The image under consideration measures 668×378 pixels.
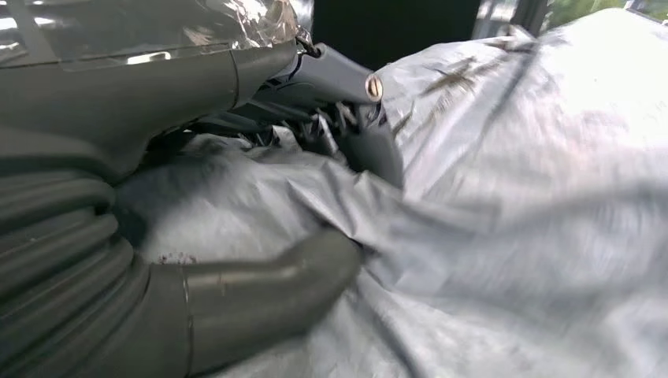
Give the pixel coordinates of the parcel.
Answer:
(536,198)

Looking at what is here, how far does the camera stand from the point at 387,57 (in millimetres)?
306

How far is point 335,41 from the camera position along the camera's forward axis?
31.2cm
